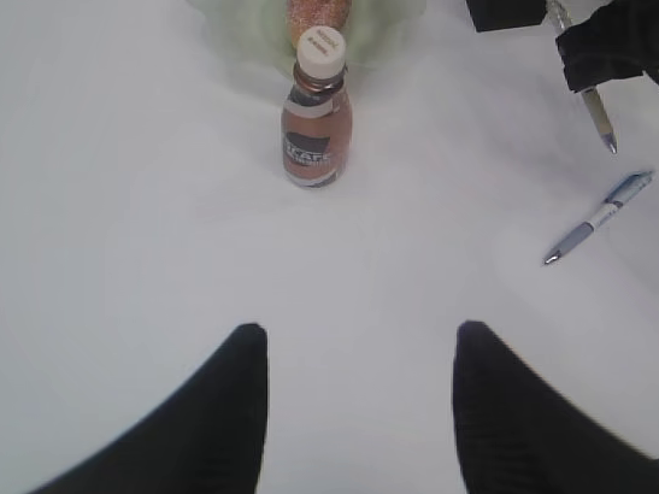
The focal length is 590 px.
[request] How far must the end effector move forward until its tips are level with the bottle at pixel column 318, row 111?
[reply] 32 centimetres.
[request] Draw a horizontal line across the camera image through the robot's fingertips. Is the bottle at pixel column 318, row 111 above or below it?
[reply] Above.
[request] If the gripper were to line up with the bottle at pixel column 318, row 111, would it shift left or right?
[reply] Left.
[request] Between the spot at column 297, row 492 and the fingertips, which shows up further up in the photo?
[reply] The fingertips.
